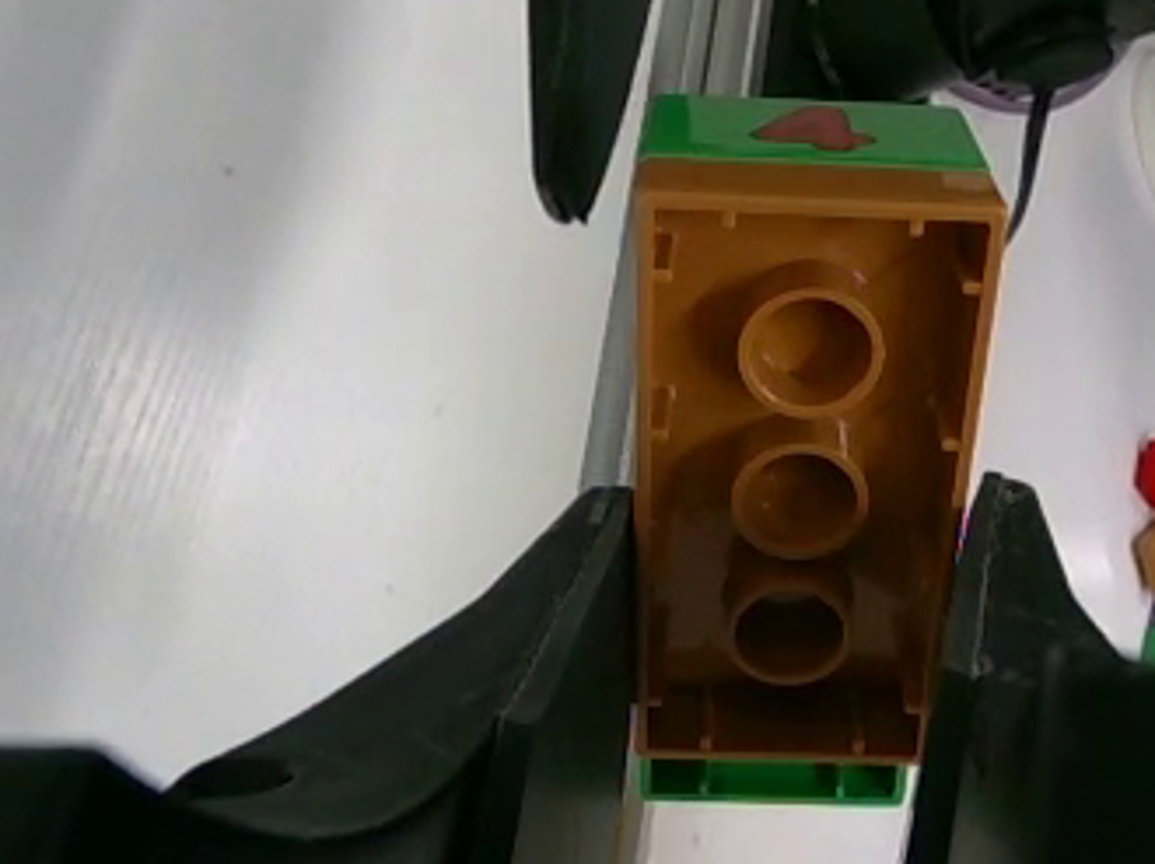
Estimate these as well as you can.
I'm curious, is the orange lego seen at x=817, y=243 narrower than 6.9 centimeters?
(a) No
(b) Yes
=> (b)
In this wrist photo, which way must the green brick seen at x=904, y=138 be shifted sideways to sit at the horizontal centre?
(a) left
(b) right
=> (a)
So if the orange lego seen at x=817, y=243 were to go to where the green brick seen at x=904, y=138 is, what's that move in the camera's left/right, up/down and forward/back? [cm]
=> 0.9 centimeters to the right, then 1.1 centimeters up, then 1.0 centimeters forward
